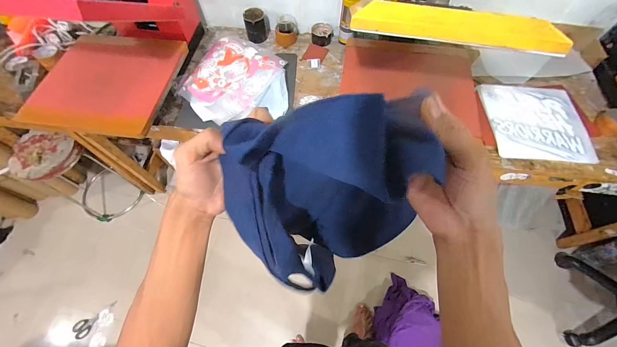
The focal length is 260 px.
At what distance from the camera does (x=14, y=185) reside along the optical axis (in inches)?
59.90

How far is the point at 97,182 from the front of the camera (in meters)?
1.623

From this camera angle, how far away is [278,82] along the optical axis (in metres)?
0.912

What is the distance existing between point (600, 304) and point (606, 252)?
0.255 metres

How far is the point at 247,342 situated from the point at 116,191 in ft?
4.015

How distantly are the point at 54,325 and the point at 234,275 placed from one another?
3.664 ft

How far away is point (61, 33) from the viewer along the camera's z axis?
119.5cm

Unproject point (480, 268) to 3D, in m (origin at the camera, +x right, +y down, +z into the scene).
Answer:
(0.154, 0.085, 0.232)

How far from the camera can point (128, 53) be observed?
891mm

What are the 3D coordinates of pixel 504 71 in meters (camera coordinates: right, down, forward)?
(0.680, -0.353, 0.902)

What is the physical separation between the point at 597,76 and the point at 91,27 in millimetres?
2306

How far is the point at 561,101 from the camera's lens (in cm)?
91.5

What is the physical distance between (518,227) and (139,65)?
1.803 metres

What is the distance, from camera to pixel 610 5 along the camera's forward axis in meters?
0.963

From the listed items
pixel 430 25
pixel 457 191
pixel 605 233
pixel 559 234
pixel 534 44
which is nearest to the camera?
pixel 457 191

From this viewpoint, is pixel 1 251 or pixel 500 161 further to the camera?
pixel 1 251

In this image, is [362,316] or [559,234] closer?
[362,316]

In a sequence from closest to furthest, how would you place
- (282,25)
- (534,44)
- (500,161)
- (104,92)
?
1. (534,44)
2. (500,161)
3. (104,92)
4. (282,25)

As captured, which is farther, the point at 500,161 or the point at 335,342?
the point at 335,342

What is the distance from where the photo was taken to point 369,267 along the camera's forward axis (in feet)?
4.349

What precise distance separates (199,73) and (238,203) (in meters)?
0.787

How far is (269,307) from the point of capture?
1.454 metres

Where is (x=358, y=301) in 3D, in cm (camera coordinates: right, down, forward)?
(24.5, 63.2, 128.0)
